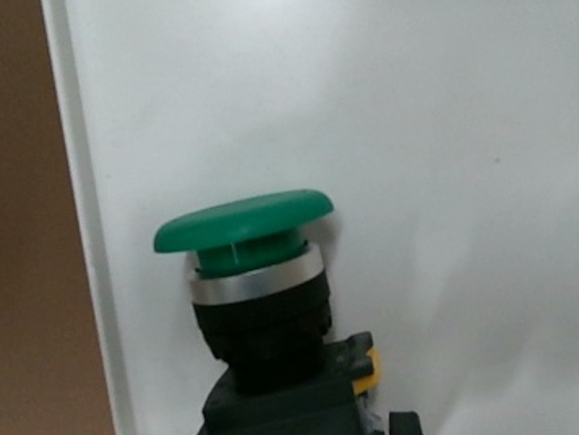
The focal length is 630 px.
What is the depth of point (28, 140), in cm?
20.0
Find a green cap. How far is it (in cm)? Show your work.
Pixel: (245, 236)
Endpoints: (175, 253), (325, 215)
Size in the image = sqrt((325 - 175)^2 + (253 - 215)^2) = 155 px
Actual size ≈ 3.4 cm
Depth = focal length * actual size / size in the image = 630 * 3.4 / 155 = 13.8 cm
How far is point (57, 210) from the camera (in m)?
0.204
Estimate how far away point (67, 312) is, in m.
0.212
